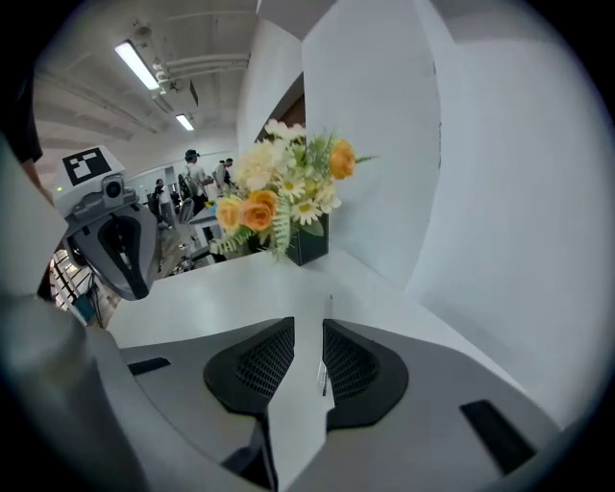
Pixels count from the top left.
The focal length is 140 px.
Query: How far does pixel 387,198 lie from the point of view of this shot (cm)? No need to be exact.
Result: 22
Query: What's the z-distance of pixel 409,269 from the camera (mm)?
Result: 212
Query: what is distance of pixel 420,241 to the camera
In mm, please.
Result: 186
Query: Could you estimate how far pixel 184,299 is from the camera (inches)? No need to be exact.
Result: 9
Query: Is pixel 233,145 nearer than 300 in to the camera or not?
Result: yep
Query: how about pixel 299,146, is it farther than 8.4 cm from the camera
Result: yep
